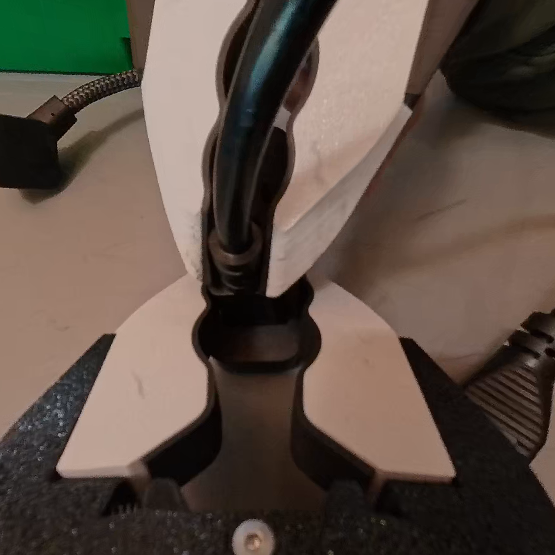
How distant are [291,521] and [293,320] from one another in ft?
0.269

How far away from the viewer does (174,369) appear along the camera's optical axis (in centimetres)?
8.0

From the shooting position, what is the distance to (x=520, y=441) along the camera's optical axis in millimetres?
111

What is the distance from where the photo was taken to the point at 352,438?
0.217ft

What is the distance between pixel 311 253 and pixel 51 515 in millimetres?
76

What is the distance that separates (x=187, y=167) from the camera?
0.092 meters

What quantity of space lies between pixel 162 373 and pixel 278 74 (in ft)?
0.209

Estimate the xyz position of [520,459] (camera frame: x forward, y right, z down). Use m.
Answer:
(0.064, 0.044, 0.033)

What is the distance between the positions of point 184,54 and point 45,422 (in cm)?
9.2

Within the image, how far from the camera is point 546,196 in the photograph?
193mm

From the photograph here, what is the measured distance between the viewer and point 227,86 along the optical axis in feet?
0.305

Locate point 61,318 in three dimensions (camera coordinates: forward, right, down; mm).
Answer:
(161, -104, 20)

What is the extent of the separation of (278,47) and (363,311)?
0.233ft

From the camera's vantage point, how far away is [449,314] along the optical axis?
0.165 meters

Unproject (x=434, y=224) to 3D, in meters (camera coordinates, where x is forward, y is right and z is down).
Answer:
(0.185, 0.079, -0.026)

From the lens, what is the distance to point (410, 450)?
0.212 feet

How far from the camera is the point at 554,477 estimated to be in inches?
5.35
